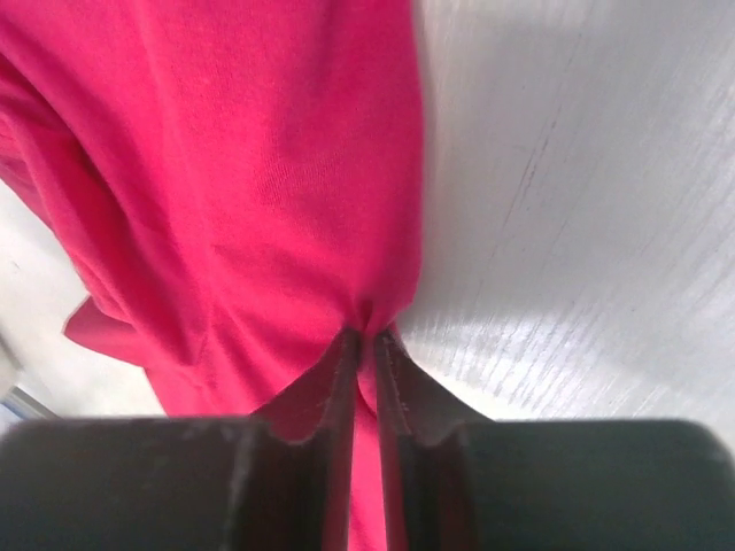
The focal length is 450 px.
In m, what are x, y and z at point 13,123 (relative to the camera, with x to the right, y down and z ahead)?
(-0.118, -0.053, 0.147)

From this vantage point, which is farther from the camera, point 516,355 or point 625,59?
point 516,355

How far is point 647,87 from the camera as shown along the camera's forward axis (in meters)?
0.081

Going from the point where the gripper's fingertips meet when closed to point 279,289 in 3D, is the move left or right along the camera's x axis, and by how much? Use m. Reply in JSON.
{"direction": "left", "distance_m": 0.027}

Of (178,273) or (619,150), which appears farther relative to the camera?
(178,273)

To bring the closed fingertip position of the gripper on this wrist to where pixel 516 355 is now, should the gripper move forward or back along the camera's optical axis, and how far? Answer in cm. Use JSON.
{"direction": "back", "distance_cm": 1.9}

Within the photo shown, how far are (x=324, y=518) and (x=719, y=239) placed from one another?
91 millimetres

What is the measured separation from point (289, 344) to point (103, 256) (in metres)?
0.072

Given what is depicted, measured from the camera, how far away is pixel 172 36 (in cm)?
11.2

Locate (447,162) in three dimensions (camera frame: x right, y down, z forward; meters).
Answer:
(0.019, -0.029, 0.108)

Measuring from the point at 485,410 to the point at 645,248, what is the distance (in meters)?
0.075

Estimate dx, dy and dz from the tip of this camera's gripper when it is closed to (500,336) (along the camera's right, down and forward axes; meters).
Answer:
(0.039, -0.002, -0.020)

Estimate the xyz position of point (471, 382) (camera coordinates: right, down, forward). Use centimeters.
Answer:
(3.3, 3.3, 14.5)

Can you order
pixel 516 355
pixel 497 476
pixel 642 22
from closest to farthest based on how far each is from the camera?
pixel 497 476, pixel 642 22, pixel 516 355

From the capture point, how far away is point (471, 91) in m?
0.097

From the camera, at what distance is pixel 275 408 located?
0.267 ft

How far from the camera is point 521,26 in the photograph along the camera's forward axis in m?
0.086

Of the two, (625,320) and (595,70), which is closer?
(595,70)

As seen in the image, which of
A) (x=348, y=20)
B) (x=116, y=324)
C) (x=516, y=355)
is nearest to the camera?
(x=348, y=20)

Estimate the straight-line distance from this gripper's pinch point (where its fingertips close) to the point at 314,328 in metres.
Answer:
0.017

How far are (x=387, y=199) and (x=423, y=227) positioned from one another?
0.013m

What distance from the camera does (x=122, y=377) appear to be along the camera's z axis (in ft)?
1.039

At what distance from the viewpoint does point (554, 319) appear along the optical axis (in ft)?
0.386

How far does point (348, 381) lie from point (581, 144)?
7.0cm

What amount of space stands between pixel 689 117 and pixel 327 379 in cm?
8.6

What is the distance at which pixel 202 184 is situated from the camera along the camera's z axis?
13.7 centimetres

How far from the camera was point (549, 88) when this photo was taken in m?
0.089
